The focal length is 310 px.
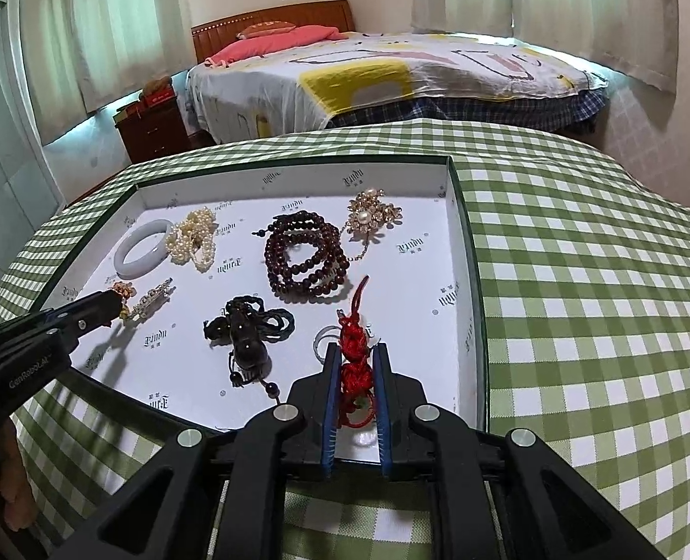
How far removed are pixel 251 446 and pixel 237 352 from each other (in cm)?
8.7

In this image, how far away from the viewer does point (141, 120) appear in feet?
5.007

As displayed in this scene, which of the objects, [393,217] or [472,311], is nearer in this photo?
[472,311]

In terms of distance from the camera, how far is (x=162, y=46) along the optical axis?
4.783 ft

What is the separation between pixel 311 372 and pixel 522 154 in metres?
0.371

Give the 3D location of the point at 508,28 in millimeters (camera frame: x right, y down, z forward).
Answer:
(856, -1342, 1070)

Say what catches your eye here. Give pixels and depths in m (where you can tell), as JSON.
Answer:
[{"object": "jade bangle", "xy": [142, 253]}, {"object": "green-and-white checked cloth", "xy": [609, 304], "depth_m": 0.147}, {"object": "dark pendant", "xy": [246, 334], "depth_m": 0.150}, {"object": "silver clip", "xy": [153, 298], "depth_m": 0.190}, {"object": "pearl strand", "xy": [194, 237]}, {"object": "red knotted charm", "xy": [354, 369], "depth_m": 0.116}]

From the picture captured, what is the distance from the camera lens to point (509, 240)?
0.649ft

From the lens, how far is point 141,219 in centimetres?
29.1

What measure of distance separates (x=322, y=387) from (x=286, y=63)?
0.776m

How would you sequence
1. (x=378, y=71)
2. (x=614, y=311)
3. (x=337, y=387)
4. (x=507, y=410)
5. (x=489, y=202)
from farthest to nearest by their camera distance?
(x=378, y=71)
(x=489, y=202)
(x=614, y=311)
(x=507, y=410)
(x=337, y=387)

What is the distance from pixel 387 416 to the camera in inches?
3.10

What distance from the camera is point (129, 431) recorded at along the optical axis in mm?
130

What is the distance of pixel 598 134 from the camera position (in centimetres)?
102.5

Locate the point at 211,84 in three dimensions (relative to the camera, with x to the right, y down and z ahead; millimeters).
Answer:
(-576, -826, 1046)

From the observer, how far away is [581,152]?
329 millimetres

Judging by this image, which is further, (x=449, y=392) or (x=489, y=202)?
(x=489, y=202)

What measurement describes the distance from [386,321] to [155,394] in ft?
0.456
